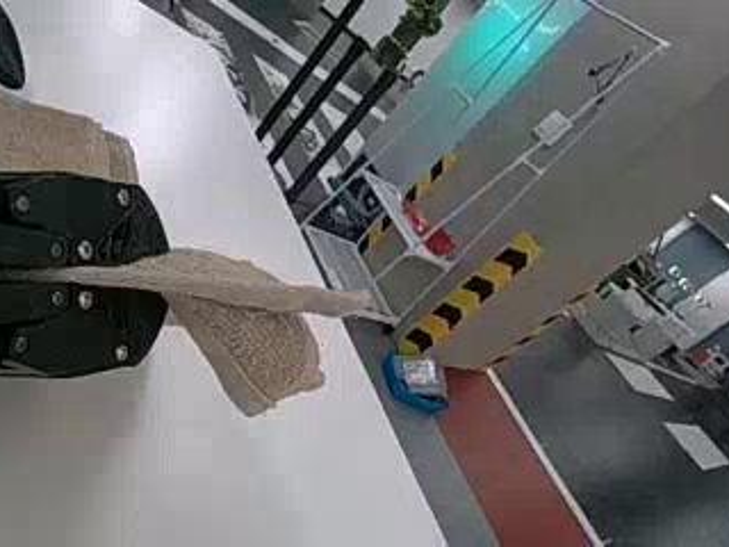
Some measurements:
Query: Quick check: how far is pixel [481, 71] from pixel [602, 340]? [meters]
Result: Approximately 4.929 meters
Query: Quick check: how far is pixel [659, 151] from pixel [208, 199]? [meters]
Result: Approximately 1.975 meters
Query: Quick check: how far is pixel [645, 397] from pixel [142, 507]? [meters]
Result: Approximately 6.803 meters
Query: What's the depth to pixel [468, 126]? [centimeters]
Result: Approximately 245.3 centimeters
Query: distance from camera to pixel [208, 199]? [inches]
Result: Approximately 20.7 inches
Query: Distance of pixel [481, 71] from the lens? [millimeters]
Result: Approximately 2442 millimeters
